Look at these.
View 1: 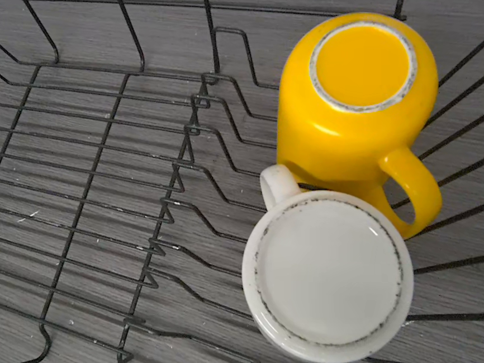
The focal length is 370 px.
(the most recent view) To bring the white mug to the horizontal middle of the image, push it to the left.
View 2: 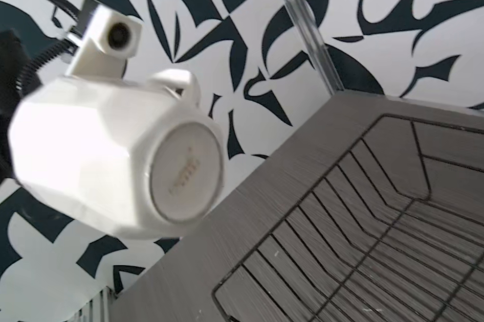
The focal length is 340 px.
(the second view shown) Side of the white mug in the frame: left.
